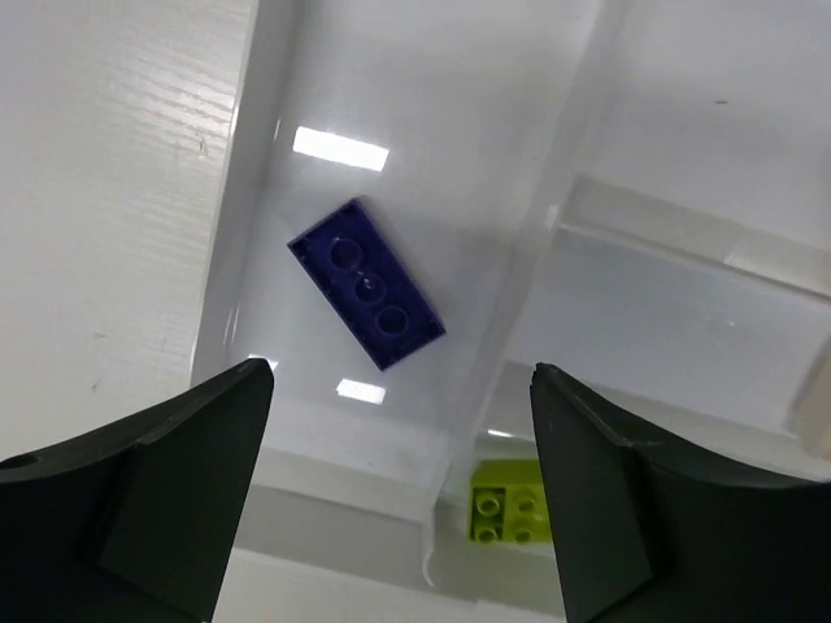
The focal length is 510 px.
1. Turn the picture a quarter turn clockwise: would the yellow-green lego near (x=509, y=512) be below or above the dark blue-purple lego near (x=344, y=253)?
Below.
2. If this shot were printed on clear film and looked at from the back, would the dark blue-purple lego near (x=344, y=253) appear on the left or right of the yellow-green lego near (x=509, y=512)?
Right.
